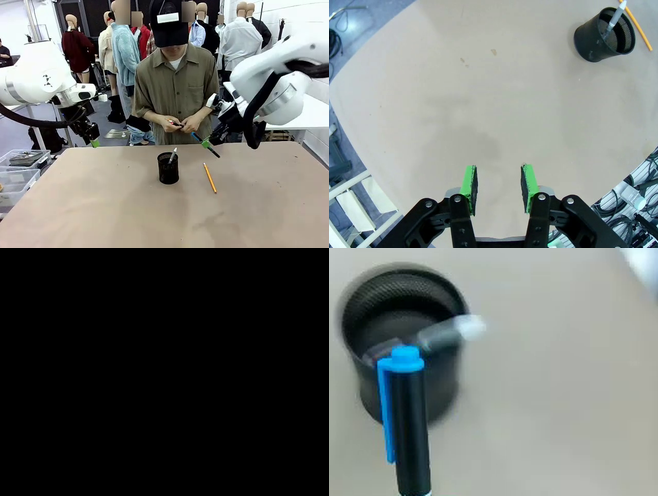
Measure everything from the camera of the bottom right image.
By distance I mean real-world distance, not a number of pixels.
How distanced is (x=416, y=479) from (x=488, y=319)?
293 mm

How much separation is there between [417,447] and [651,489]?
29.5 centimetres

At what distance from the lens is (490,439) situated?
350 mm

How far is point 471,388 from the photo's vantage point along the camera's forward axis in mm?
367

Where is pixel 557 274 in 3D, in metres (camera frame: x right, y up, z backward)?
(0.064, 0.095, -0.435)

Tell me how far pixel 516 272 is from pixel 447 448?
186 millimetres

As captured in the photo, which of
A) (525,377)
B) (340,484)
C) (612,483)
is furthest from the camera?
(525,377)

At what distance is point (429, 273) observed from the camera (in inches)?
11.62

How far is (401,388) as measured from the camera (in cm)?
10.5

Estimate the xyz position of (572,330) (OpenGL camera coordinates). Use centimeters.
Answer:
(7.2, 3.8, -40.8)

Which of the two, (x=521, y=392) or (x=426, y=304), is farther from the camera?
(x=521, y=392)

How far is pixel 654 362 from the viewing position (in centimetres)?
41.0

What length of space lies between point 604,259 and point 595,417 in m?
0.176

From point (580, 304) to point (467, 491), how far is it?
207 mm

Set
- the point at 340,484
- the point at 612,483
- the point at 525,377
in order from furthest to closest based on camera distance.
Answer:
the point at 525,377 > the point at 612,483 > the point at 340,484

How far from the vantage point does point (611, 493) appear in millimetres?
347

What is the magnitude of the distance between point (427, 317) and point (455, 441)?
0.317 ft

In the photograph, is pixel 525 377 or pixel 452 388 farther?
pixel 525 377

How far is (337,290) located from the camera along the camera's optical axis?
1.279 feet

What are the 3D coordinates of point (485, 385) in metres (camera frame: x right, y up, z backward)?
(-0.006, -0.011, -0.370)

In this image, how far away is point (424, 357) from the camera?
0.896 ft

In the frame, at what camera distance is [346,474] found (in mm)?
319
